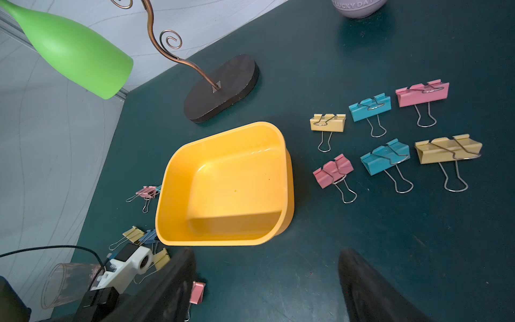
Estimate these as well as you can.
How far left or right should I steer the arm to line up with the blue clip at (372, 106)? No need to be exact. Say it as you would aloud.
Right by seventeen centimetres.
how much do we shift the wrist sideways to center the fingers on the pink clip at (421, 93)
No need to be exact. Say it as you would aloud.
Right by twenty-three centimetres.
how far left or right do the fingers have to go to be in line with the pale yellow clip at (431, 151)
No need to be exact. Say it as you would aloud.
Right by twenty-two centimetres.
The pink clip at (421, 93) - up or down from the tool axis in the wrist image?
Up.
